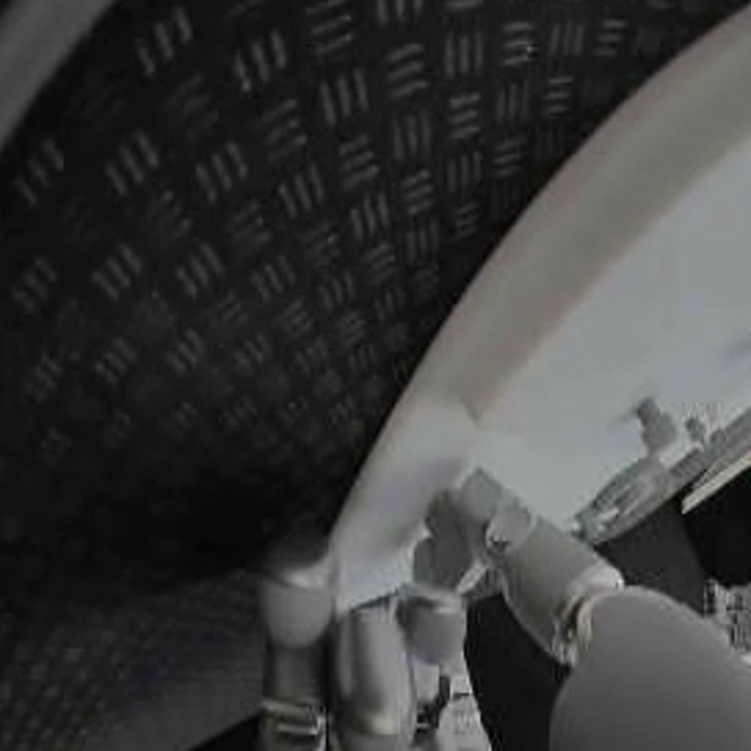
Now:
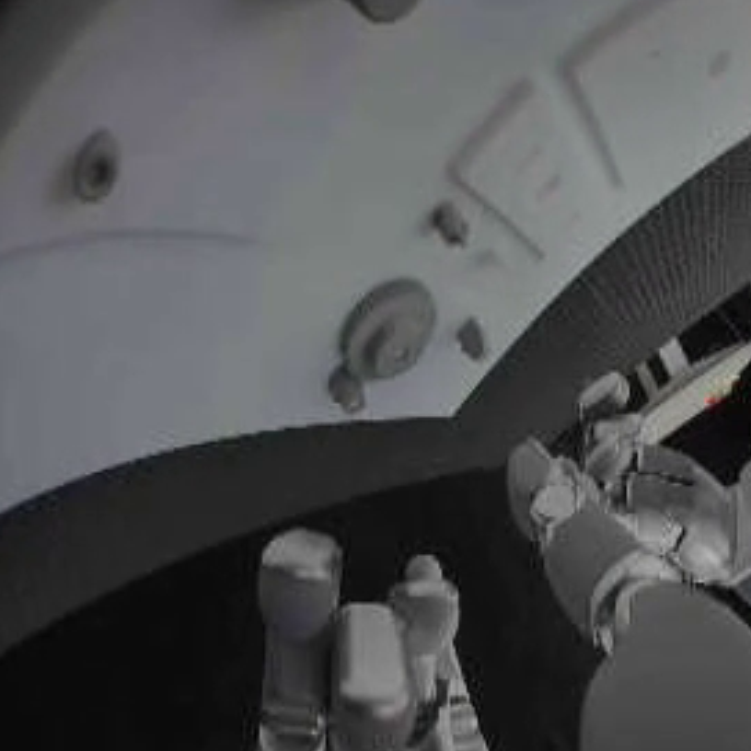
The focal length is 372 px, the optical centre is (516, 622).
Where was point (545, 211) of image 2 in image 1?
[735, 412]
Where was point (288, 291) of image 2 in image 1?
[601, 474]
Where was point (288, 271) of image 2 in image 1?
[611, 464]
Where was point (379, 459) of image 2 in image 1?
hidden
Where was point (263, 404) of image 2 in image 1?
hidden
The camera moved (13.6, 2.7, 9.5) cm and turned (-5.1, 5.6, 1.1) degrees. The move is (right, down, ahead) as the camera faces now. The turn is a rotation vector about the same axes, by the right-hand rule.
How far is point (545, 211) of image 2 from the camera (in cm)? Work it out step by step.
Same point in image 1: (735, 412)
Lens distortion: too large to triangulate
Depth: about 16.7 cm
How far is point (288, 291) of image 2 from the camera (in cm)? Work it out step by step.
Same point in image 1: (601, 474)
Lens distortion: too large to triangulate
Depth: about 12.7 cm
